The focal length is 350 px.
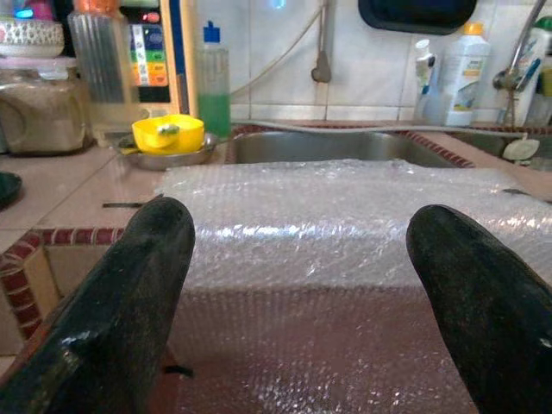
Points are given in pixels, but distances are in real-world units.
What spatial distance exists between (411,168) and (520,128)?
0.569 meters

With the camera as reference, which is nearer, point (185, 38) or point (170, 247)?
point (170, 247)

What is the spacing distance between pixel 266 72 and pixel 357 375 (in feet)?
2.131

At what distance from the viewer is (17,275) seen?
0.310 metres

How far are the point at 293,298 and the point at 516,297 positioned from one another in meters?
0.318

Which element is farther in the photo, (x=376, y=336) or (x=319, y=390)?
(x=319, y=390)

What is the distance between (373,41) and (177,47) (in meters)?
0.455

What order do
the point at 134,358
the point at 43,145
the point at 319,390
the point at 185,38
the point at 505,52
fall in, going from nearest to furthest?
the point at 134,358
the point at 319,390
the point at 43,145
the point at 185,38
the point at 505,52

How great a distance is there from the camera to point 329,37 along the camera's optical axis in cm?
78.8

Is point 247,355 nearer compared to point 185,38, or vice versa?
point 247,355

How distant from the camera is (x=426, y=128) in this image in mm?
775

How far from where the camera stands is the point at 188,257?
0.096 meters

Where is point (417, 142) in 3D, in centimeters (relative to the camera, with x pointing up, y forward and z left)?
(12.9, 72.8, -29.6)

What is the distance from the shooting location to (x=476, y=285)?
7.1cm

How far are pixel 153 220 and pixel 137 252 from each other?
0.049ft

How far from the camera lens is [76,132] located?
552mm

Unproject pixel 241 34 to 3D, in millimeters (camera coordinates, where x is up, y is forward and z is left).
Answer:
(377, 770, 79)

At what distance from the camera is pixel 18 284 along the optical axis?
31.2 cm

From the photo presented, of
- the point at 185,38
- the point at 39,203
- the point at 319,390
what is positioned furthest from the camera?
the point at 185,38

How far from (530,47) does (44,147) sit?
1.001 m

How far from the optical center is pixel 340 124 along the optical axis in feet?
2.696

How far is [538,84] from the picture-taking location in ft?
2.671

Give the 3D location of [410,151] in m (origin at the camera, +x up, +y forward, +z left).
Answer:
(0.115, 0.755, -0.290)
